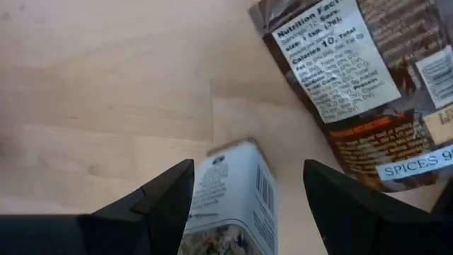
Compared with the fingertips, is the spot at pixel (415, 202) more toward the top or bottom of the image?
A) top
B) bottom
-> B
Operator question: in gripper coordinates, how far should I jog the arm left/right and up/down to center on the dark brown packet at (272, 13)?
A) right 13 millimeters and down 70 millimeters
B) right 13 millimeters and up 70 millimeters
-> B
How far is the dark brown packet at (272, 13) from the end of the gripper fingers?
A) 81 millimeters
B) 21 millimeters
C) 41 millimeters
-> A
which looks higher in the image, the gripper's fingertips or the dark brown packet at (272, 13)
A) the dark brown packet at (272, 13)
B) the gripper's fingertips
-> A
